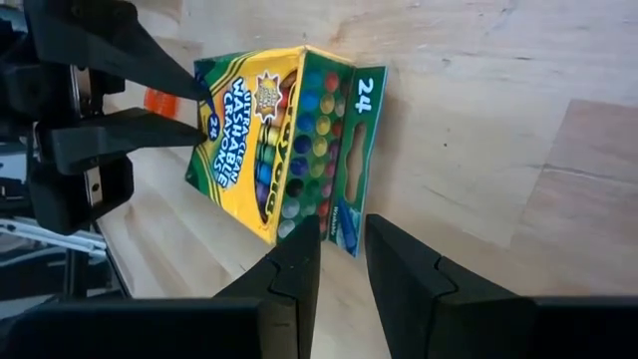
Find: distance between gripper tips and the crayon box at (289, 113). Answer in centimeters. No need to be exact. Close to 5 centimeters.
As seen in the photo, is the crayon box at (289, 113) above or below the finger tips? In the photo, the crayon box at (289, 113) is above the finger tips.
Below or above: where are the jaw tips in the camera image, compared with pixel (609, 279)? In the camera image, the jaw tips are above pixel (609, 279).
